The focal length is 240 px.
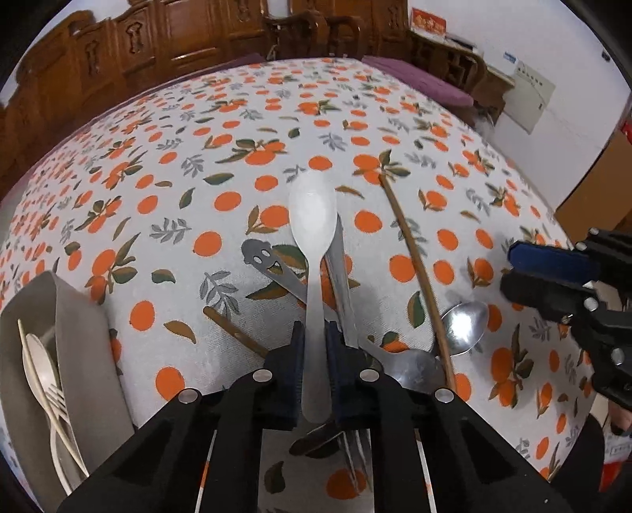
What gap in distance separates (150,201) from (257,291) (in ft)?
0.447

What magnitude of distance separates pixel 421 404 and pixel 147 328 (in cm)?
15.4

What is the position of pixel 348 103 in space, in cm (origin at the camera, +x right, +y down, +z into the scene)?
(4.6, -22.8, 27.8)

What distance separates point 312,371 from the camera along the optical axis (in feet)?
0.388

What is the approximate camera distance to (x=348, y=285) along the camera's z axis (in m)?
0.147

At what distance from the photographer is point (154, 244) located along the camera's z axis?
0.505 feet

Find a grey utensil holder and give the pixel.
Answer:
[79, 336]

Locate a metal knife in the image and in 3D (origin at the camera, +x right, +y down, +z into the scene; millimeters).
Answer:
(341, 276), at (16, 5, 149)

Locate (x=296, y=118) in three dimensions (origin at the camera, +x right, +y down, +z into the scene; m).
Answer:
(-0.023, -0.176, 0.245)

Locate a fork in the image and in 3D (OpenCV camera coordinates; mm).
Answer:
[353, 450], at (20, 98, 103)

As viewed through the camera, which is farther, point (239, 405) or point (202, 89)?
point (202, 89)

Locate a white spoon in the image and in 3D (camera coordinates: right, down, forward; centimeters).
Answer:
(313, 220), at (-0.1, -3.4, 16.9)

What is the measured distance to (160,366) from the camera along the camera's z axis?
0.115m

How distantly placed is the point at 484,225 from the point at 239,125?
27.8cm

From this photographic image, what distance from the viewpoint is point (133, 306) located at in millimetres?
130

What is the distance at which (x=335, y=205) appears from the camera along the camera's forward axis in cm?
17.8

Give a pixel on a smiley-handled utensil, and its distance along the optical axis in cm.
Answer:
[262,257], 15.4 cm

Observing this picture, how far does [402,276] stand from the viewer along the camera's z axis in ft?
0.507

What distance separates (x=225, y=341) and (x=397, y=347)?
0.100 metres

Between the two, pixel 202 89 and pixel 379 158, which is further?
pixel 202 89

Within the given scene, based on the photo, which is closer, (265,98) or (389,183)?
(389,183)

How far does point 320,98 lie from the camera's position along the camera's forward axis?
282mm
